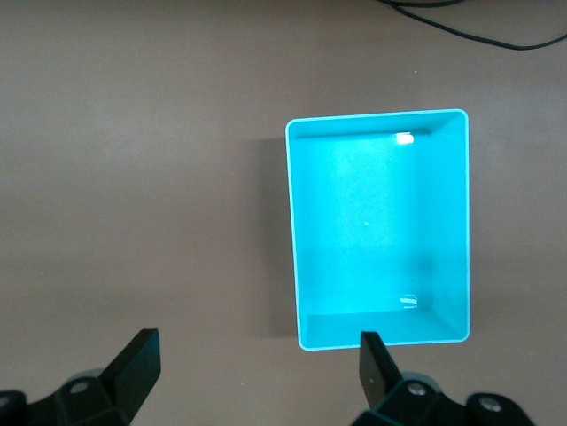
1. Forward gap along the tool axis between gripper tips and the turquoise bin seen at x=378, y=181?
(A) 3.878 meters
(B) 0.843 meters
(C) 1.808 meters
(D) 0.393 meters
(D) 0.393 meters
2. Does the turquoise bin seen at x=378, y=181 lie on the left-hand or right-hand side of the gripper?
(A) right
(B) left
(A) right
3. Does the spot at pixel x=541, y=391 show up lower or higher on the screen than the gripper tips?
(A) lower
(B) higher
(A) lower
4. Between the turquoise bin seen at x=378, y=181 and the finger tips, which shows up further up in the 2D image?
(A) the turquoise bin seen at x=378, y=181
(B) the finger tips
(A) the turquoise bin seen at x=378, y=181
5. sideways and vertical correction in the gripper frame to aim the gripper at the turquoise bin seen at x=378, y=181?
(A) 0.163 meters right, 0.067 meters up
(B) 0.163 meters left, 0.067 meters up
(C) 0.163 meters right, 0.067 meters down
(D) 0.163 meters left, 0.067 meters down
(A) 0.163 meters right, 0.067 meters up
